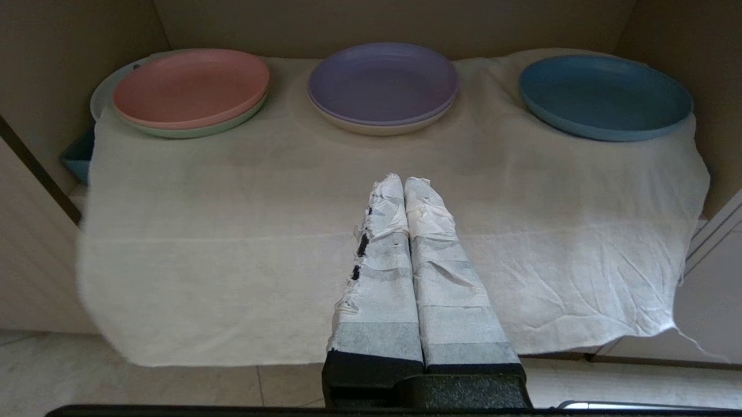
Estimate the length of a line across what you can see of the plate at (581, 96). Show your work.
True size ≈ 19.7 cm
Opposite edges: (521, 93), (693, 104)
Size in pixels = sqrt((693 - 521)^2 + (104 - 93)^2) = 172 px
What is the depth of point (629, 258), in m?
0.403
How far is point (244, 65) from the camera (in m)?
0.509
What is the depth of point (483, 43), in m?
0.618
